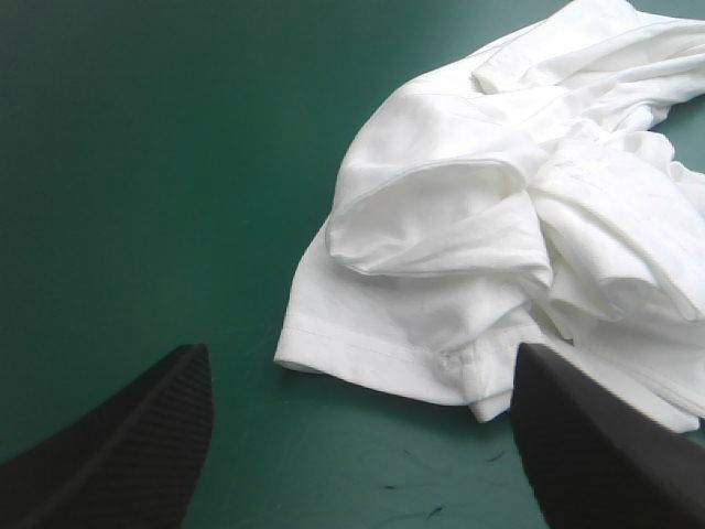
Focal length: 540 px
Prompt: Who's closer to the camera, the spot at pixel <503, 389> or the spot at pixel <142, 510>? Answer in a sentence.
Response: Of the spot at pixel <503, 389> and the spot at pixel <142, 510>, nearest the camera position is the spot at pixel <142, 510>.

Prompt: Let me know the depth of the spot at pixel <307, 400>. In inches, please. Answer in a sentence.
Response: The camera sees the spot at pixel <307, 400> at a depth of 9.4 inches.

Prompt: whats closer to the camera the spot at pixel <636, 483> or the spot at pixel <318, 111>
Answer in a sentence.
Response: When the spot at pixel <636, 483> and the spot at pixel <318, 111> are compared by distance to the camera, the closer is the spot at pixel <636, 483>.

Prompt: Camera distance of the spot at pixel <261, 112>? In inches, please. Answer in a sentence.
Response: Along the camera's viewing axis, the spot at pixel <261, 112> is 15.0 inches out.

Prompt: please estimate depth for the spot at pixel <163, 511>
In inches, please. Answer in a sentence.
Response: As far as I can tell, the spot at pixel <163, 511> is 3.8 inches from the camera.

